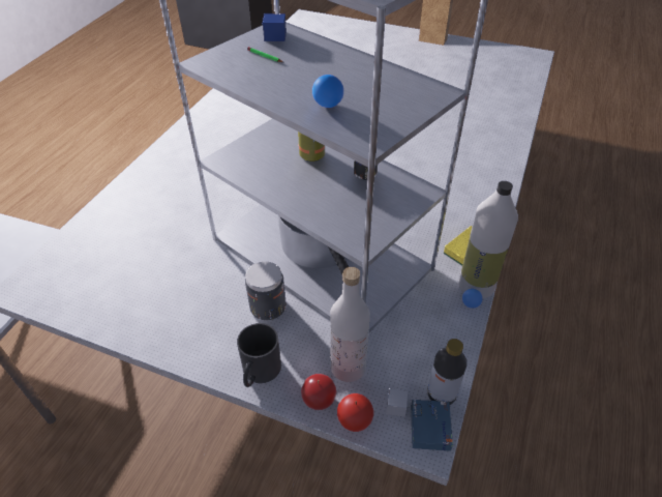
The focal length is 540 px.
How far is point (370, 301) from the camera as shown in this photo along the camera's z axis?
1.269 meters

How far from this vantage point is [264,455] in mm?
1672

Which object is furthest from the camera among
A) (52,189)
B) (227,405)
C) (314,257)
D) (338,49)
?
(52,189)

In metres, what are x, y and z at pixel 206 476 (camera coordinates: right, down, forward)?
(-0.375, 0.686, 1.626)

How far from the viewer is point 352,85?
3.353 ft

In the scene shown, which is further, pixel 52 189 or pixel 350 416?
pixel 52 189

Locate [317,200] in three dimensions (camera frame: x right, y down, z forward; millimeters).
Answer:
(-30, -103, 1157)

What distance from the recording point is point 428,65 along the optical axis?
210.5 centimetres

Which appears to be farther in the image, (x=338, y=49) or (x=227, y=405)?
(x=227, y=405)

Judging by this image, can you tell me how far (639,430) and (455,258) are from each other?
0.938m

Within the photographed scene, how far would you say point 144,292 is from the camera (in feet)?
4.299

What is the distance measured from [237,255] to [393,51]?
1.243 metres

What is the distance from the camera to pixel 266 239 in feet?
4.644

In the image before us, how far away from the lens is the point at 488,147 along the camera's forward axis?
67.86 inches

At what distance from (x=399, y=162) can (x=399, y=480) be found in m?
0.963

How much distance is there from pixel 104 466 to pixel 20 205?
1421 millimetres

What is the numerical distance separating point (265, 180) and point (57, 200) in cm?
173.5

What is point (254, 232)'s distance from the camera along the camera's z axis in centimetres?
143.5

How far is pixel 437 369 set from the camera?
3.379ft

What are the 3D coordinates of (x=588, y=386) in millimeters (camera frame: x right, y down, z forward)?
(872, 468, 1832)

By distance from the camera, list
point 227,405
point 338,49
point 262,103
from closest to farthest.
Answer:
point 262,103 < point 338,49 < point 227,405

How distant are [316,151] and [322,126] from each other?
0.305m
